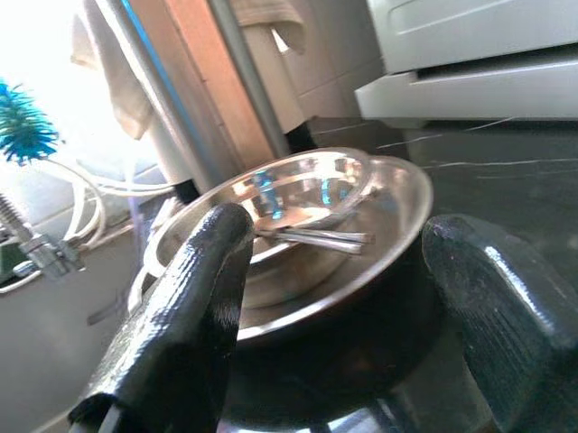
Which sits in front relative to the camera, the spot at pixel (79, 239) or the spot at pixel (521, 201)? The spot at pixel (521, 201).
Roughly how much farther back than the spot at pixel (215, 315) is the spot at pixel (85, 114)? (in centimeters) 48.9 centimetres.
What depth does the camera see the spot at pixel (32, 255) at? (in centimeters) 38.9 centimetres.
Is the spot at pixel (228, 124) less than 19 centimetres out from the lens? Write 1 for yes and 0 for no. 0
What distance separates the spot at pixel (285, 91) from the camera? (in centimeters) 48.3 centimetres.
How far do you reckon the spot at pixel (215, 315) is from the spot at pixel (228, 124)? (in centimeters) 31.8 centimetres.
Using depth, how far is the spot at pixel (32, 255) from the spot at pixel (521, 201)? (in centimeters) 45.7 centimetres.
